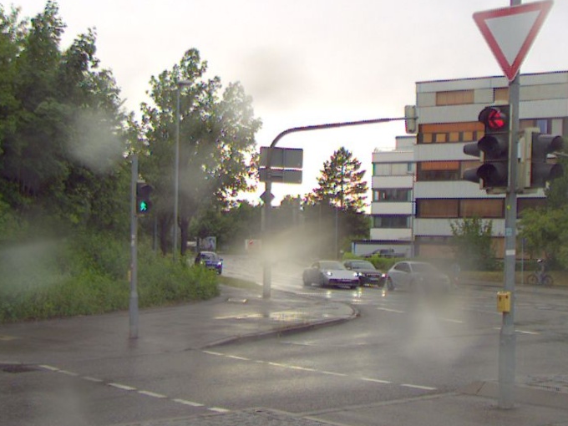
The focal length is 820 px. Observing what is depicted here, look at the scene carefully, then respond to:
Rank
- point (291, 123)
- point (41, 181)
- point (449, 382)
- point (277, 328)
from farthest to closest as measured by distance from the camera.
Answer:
1. point (291, 123)
2. point (41, 181)
3. point (277, 328)
4. point (449, 382)

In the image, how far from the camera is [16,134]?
21.7 metres

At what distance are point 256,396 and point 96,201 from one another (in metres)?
19.9

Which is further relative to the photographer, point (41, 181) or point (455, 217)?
point (455, 217)

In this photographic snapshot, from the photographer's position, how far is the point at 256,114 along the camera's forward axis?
50.0 meters

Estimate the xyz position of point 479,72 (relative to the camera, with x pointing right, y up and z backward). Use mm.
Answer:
(1992, 1383, -8817)

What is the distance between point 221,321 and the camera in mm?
16537

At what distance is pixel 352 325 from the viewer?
18090 millimetres

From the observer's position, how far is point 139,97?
5808 cm

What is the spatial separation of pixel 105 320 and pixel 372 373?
280 inches

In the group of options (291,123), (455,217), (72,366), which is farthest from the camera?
(455,217)

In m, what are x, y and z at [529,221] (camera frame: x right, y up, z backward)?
(17.27, -0.65, -60.77)

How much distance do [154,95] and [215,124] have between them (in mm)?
4918

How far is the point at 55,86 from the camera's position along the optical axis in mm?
22384

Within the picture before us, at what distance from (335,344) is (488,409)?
6.16 meters

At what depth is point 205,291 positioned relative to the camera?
1024 inches

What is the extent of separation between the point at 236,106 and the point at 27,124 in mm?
30350

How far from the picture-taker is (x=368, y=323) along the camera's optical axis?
61.7ft

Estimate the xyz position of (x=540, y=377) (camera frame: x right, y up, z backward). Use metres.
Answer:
(2.91, -1.82, -9.67)

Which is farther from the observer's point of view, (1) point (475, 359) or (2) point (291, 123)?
(2) point (291, 123)

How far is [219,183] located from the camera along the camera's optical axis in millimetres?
47072

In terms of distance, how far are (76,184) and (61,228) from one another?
8.95ft

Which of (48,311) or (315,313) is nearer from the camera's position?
(48,311)
